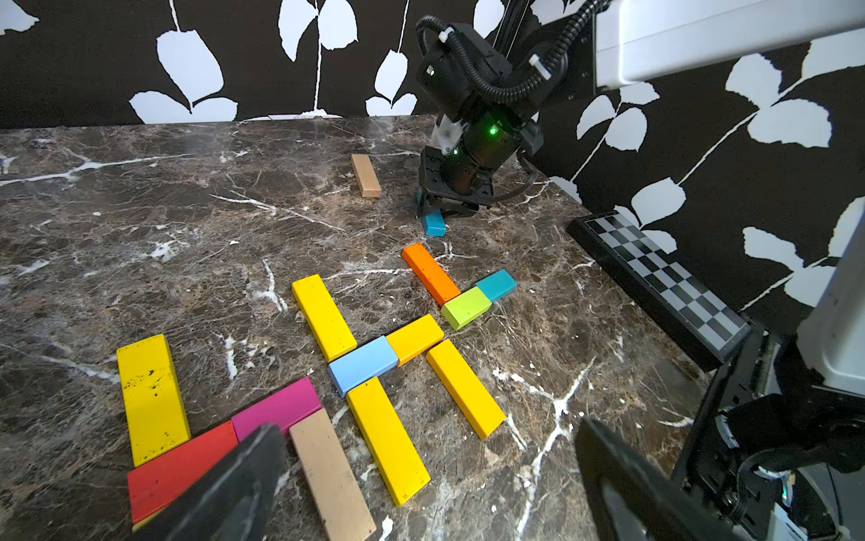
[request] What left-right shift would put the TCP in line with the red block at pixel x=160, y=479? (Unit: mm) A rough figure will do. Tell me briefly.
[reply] About 172 mm left, I think.
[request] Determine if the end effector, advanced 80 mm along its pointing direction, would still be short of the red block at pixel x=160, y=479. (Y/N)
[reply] N
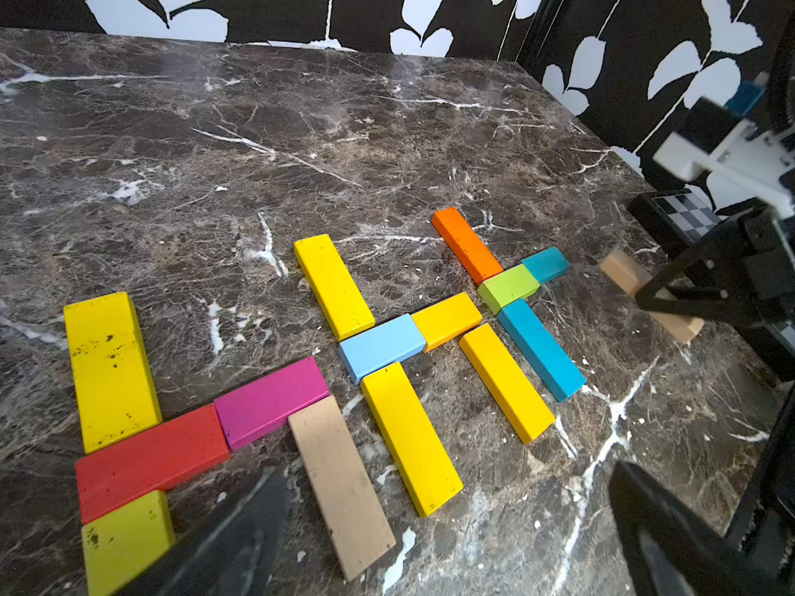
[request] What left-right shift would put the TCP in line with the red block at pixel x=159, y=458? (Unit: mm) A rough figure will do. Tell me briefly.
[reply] About 150 mm left, I think.
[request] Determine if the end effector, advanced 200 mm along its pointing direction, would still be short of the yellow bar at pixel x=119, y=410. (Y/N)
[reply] N
